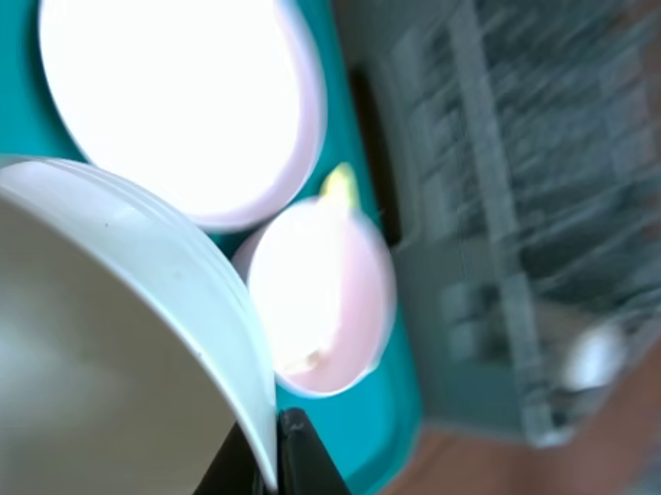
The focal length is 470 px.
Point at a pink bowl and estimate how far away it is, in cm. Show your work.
Location: (312, 261)
Endpoints: (291, 207), (357, 380)
Size in the image = √((357 − 291)² + (380 − 207)²) = 185 px
Real size ≈ 12.1 cm
Depth = focal length × real size ÷ size in the image = 470 × 12.1 ÷ 185 = 30.7 cm
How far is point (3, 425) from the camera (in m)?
0.13
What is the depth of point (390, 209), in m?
0.39
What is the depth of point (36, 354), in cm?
12.8
